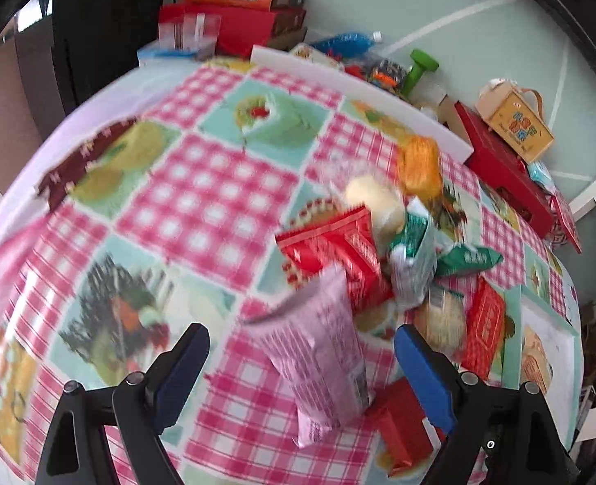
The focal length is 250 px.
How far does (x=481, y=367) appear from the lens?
175 mm

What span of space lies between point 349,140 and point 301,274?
17.5cm

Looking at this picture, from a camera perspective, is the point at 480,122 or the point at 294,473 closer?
the point at 294,473

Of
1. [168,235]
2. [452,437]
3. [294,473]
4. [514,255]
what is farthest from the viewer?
[514,255]

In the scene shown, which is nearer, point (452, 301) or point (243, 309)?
point (243, 309)

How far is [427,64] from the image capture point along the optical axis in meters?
0.426

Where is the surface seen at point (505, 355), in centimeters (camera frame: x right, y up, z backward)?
(24.3, -12.6, -19.6)

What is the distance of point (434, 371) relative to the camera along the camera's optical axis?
2.80 inches

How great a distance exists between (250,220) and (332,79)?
287 mm

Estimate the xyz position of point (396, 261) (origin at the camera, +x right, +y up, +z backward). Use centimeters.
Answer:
(6.7, -1.3, -16.2)

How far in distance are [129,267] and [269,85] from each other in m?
0.265

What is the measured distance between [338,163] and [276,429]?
0.655 feet

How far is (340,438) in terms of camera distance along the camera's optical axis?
0.133 meters

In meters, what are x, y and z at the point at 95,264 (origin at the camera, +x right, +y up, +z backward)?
(-0.154, -0.014, -0.145)

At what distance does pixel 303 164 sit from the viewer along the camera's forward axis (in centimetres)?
23.8

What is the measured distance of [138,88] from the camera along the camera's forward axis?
249 mm

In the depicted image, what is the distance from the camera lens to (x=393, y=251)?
16.5 centimetres

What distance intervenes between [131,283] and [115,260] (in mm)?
24

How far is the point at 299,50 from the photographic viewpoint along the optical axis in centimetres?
39.6

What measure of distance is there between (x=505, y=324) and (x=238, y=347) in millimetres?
305

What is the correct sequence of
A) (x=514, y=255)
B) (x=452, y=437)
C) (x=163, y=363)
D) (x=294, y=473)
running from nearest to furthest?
(x=452, y=437), (x=163, y=363), (x=294, y=473), (x=514, y=255)

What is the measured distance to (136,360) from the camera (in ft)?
0.411

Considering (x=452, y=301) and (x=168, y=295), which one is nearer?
(x=168, y=295)
